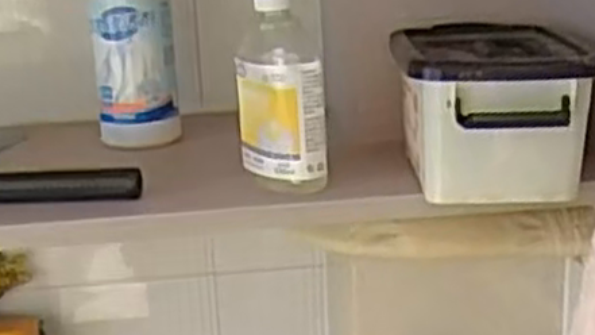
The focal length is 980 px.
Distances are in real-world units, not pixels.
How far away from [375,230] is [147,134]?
208mm

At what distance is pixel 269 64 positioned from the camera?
2.181 ft

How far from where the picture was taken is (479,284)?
0.875 m

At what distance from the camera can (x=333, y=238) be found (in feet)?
2.577

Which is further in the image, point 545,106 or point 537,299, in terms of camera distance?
point 537,299

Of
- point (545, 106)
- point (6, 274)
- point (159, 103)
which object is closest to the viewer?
point (545, 106)

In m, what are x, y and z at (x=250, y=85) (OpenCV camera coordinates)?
(-0.033, -0.057, 0.691)

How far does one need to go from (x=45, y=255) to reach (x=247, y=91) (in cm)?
41.8

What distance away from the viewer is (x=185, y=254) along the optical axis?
101.3 centimetres

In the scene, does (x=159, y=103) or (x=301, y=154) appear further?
(x=159, y=103)

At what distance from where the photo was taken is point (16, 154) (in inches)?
33.00

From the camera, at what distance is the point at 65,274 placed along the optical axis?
3.339 feet

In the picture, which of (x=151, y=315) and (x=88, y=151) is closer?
(x=88, y=151)

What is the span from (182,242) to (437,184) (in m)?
0.432

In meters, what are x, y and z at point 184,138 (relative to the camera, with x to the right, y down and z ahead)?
(-0.099, -0.025, 0.859)

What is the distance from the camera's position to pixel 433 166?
0.636 metres

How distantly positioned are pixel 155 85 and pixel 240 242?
24.5 centimetres

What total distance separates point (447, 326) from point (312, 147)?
0.951 ft

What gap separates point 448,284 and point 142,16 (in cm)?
35.1

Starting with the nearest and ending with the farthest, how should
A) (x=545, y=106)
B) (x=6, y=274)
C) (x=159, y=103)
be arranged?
(x=545, y=106) → (x=159, y=103) → (x=6, y=274)

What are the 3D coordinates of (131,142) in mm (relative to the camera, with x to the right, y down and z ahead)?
(-139, -21, 823)

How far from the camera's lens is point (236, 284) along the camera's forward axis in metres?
1.020

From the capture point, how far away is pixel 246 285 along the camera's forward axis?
1.019 meters
